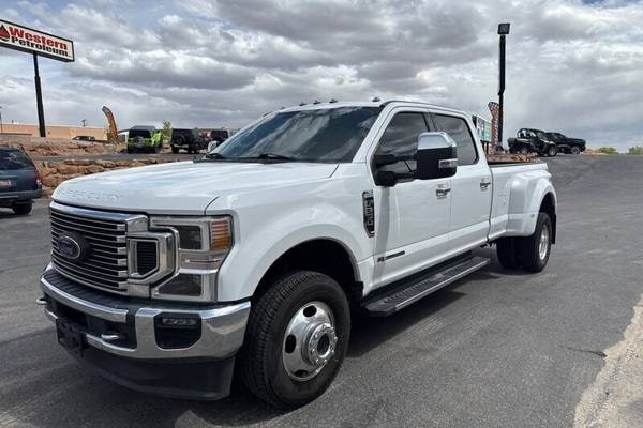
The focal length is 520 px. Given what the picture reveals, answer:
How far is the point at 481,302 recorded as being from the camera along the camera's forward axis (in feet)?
18.0

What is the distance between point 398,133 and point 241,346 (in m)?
2.30

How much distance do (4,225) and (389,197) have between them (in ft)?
32.6

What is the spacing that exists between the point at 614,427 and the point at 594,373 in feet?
2.44

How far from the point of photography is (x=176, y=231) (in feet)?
8.87

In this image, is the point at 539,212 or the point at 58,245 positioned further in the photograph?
the point at 539,212

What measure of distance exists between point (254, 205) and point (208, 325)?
0.68 metres

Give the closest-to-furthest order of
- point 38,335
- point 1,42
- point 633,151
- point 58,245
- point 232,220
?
point 232,220
point 58,245
point 38,335
point 1,42
point 633,151

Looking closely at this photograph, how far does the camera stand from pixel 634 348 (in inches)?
166

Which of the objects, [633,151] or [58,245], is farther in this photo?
[633,151]

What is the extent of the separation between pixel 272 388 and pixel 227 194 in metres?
1.15

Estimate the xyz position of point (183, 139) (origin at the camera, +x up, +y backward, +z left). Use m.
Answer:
(4.82, -33.88, 8.91)

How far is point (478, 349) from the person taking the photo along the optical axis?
4.18 meters

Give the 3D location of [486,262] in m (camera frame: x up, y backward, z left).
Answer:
(-0.50, -5.41, -1.70)

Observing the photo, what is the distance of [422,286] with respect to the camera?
446cm

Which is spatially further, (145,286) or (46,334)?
(46,334)

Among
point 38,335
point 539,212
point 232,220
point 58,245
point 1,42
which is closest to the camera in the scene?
point 232,220

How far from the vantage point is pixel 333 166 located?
3.63 m

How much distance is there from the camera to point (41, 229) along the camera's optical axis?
1035 centimetres

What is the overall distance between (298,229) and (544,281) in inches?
171

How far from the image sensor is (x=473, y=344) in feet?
14.1

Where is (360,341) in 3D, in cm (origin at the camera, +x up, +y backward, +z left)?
(-106, -435, -32)

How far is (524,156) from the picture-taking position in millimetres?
29203
